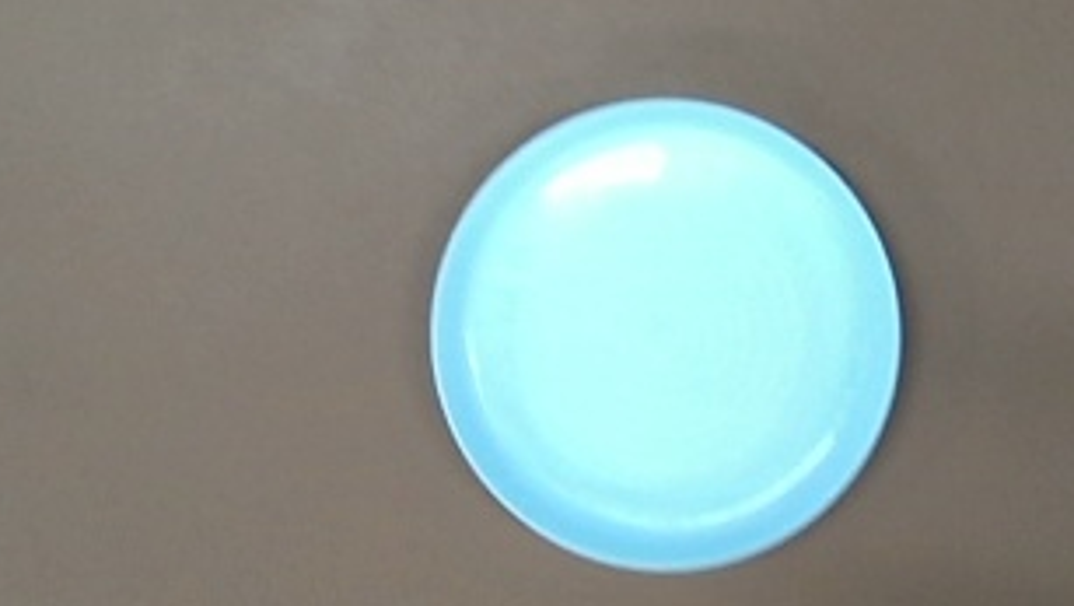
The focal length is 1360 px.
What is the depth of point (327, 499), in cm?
59.1
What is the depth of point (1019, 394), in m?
0.54
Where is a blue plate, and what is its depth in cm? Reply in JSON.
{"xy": [666, 338], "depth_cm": 54.7}
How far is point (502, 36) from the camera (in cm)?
54.0
